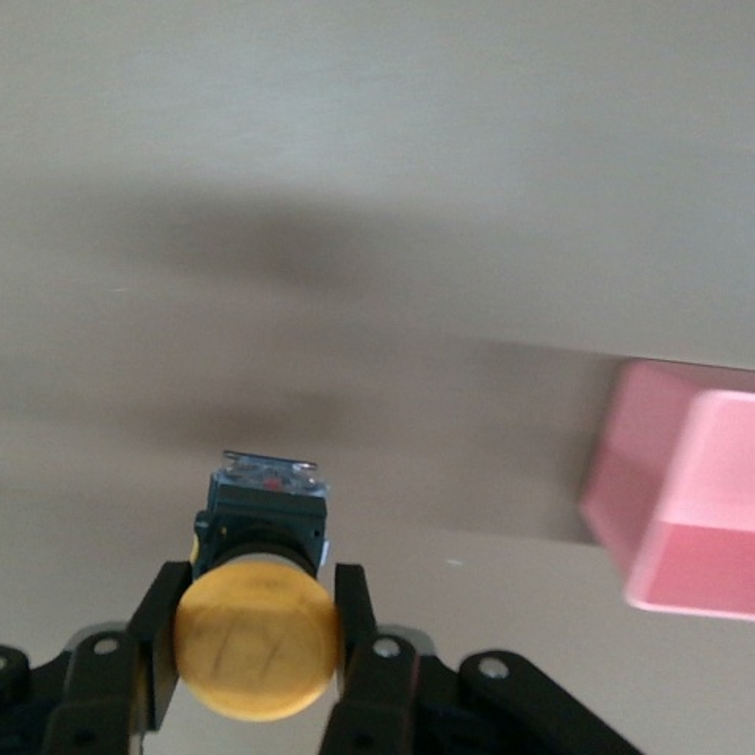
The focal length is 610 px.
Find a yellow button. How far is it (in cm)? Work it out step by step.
Pixel: (255, 629)
Opposite edges: (255, 562), (255, 721)
Size in the image = 721 - 562 = 159 px
Physical size ≈ 3.6 cm
Depth = focal length × physical size / size in the image = 610 × 3.6 / 159 = 13.8 cm
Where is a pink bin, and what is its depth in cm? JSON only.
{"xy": [696, 494], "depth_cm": 33.6}
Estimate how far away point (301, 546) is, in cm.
16.5
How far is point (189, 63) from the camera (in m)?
0.263
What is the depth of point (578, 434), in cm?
32.5
